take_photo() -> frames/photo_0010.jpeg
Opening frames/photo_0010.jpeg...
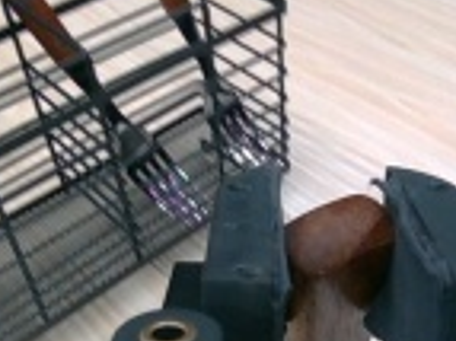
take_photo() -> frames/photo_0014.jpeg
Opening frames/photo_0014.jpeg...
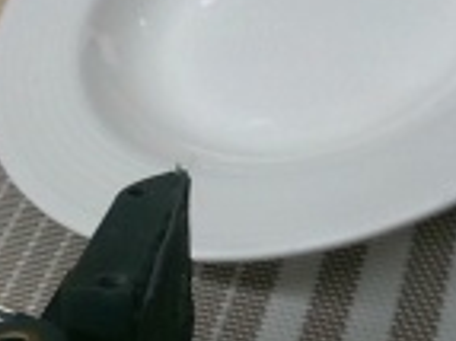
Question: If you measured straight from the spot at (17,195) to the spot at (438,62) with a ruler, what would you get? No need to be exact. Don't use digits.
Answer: Fifteen centimetres

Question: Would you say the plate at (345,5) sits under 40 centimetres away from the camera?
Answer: Yes

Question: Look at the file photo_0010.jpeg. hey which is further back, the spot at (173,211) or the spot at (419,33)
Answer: The spot at (419,33)

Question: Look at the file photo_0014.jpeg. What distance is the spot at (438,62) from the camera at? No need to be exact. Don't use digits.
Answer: Twenty-one centimetres

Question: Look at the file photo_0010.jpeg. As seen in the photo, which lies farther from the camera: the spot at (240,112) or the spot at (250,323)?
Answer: The spot at (240,112)

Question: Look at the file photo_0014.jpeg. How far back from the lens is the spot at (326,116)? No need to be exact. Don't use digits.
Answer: Twenty-one centimetres

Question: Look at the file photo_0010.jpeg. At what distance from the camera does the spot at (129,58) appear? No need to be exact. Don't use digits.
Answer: Fifty-four centimetres

